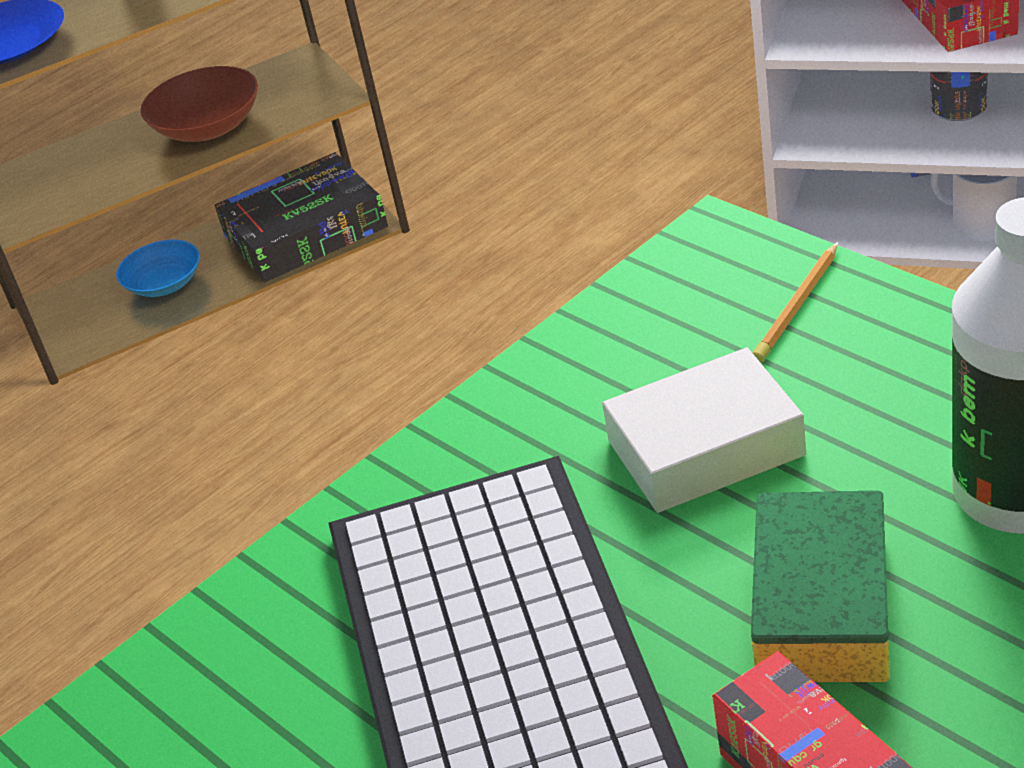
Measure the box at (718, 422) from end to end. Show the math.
Actual size ≈ 9.4 cm
Endpoints: (622, 460), (786, 396)
Apparent size = √((786 - 622)² + (460 - 396)²) = 176 px
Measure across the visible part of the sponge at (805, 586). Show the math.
Actual size ≈ 6.1 cm
Endpoints: (753, 588), (886, 585)
Apparent size = √((886 - 753)² + (588 - 585)²) = 133 px
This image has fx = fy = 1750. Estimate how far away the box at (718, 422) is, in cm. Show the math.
Depth = focal length · actual size / apparent size = 1750 · 9.4 / 176 = 93.5 cm
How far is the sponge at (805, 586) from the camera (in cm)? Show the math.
Depth = focal length · actual size / apparent size = 1750 · 6.1 / 133 = 80.3 cm
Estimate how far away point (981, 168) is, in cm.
224.2
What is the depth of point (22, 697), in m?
2.029
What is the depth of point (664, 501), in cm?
91.7
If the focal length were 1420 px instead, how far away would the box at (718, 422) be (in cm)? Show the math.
Depth = focal length · actual size / apparent size = 1420 · 9.4 / 176 = 75.8 cm
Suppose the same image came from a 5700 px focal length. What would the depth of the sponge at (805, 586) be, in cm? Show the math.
Depth = focal length · actual size / apparent size = 5700 · 6.1 / 133 = 261.4 cm
